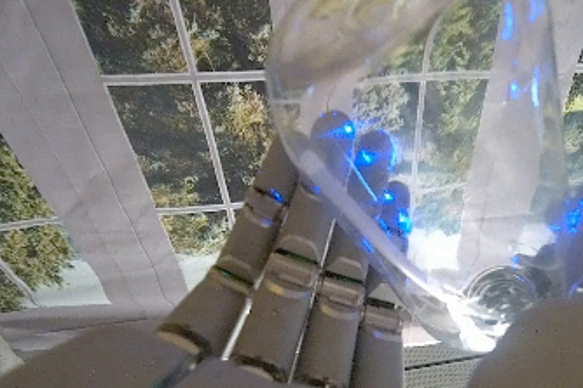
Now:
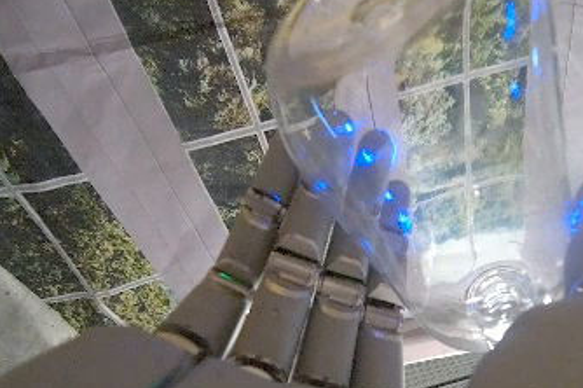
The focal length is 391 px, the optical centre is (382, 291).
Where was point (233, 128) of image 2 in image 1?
[164, 71]
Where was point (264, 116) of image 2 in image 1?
[203, 66]
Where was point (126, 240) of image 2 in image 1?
[18, 171]
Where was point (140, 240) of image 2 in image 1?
[37, 175]
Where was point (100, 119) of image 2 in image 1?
out of view
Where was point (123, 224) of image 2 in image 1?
[15, 152]
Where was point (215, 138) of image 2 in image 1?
[142, 78]
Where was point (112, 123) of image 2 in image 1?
[12, 31]
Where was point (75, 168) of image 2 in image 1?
out of view
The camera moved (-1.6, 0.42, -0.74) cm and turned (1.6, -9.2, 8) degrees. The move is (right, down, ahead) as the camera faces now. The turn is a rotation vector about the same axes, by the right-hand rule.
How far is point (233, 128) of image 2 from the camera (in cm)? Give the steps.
Same point in image 1: (164, 71)
Lens distortion: small, but non-square pixels can throw off triangulation
Depth ≈ 58.5 cm
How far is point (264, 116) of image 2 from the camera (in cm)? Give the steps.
Same point in image 1: (203, 66)
Lens distortion: small, but non-square pixels can throw off triangulation
Depth ≈ 58.3 cm
